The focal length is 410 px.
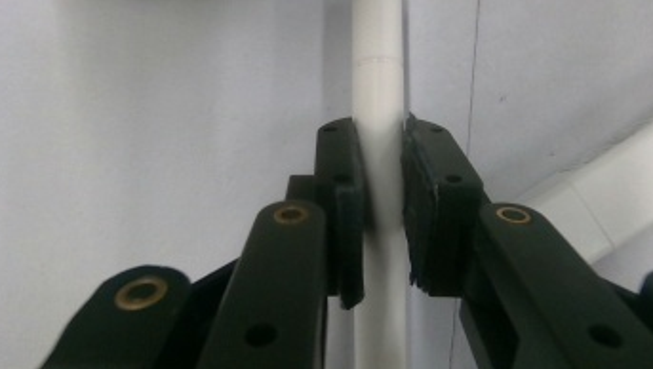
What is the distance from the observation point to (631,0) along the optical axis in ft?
0.359

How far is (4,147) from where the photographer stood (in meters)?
0.127

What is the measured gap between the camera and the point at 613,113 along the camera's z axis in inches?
4.25

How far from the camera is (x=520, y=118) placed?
0.110 meters

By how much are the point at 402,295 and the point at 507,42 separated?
75 millimetres

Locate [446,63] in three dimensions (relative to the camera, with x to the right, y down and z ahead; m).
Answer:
(0.033, -0.034, 0.114)

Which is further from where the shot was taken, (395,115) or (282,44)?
(282,44)

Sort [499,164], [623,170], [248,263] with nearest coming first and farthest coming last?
[248,263] → [623,170] → [499,164]

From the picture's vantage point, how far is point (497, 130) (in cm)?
11.1

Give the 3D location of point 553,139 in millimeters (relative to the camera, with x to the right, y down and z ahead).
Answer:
(62, -12, 109)

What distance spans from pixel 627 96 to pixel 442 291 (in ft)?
0.251

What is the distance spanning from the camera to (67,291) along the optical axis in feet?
0.401

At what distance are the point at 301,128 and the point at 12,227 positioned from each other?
9.0 cm

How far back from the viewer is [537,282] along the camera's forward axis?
61 mm

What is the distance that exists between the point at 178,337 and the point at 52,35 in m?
0.110

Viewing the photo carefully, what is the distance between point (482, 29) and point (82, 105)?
0.383 ft

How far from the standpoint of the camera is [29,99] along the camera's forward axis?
0.127m

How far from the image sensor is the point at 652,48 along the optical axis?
0.108 metres

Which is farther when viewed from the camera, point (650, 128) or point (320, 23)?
point (320, 23)

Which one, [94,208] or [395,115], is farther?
[94,208]

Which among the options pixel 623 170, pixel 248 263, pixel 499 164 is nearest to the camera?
pixel 248 263

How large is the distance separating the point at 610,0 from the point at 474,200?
78 millimetres

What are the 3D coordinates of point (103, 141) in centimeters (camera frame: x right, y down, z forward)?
(-6.4, -1.2, 12.4)
